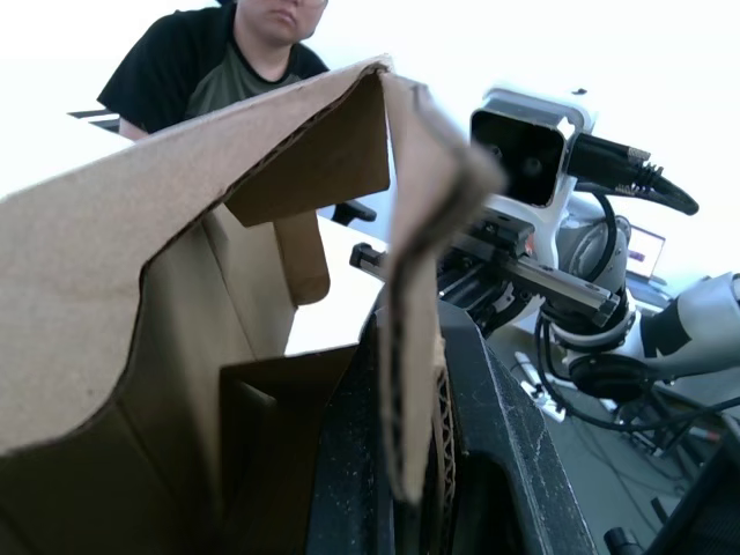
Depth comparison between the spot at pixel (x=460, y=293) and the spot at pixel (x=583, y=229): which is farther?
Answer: spot at pixel (x=583, y=229)
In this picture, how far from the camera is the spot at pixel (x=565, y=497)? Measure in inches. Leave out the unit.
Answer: 2.3
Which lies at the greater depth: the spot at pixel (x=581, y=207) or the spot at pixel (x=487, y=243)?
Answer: spot at pixel (x=581, y=207)
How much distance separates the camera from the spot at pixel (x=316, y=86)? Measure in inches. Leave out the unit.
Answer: 2.4
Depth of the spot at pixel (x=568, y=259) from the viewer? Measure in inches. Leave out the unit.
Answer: 11.4
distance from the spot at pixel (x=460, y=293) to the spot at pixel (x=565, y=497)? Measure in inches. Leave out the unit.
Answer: 5.4
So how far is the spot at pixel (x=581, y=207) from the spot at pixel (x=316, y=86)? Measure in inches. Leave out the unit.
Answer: 10.3
